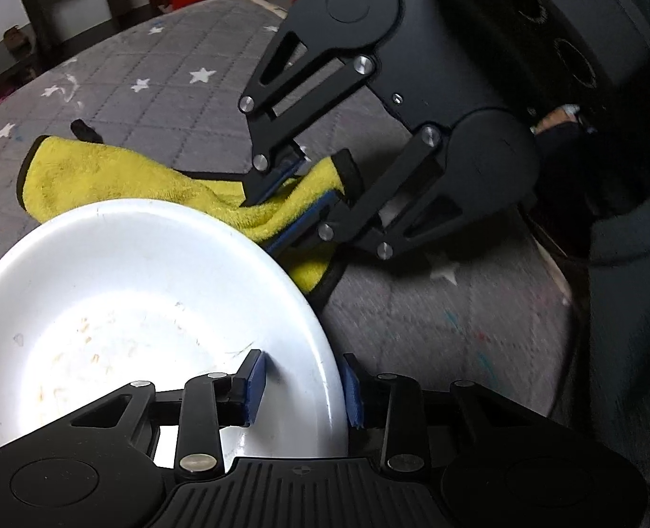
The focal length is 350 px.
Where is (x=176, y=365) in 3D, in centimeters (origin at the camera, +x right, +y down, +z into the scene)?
(-7.7, 5.3, 16.6)

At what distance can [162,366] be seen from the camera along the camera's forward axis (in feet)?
0.54

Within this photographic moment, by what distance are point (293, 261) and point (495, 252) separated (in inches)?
5.49

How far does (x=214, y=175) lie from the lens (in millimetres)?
226

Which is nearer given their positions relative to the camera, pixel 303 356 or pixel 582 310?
pixel 303 356

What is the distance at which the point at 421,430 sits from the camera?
0.242 feet

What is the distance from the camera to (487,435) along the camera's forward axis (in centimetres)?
6.6

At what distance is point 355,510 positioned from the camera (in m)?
0.05

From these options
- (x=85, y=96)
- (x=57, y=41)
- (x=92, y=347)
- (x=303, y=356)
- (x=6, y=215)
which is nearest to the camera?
(x=303, y=356)

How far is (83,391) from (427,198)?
0.658ft

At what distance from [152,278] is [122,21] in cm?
203.9

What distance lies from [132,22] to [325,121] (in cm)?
191.5

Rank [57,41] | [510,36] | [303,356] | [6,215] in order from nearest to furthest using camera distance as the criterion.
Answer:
[510,36], [303,356], [6,215], [57,41]

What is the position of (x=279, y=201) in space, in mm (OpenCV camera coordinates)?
(-22, -30, 166)

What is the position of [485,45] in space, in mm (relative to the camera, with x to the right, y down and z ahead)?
(63, -84, 106)

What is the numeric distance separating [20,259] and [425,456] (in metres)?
0.21

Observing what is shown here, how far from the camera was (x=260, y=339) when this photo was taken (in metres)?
0.15

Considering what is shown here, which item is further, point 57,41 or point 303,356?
point 57,41

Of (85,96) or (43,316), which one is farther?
(85,96)

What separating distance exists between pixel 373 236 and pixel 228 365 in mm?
92

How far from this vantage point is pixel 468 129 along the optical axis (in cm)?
12.4

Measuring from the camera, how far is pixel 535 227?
23.8 centimetres

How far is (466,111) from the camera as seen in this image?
12.1 cm
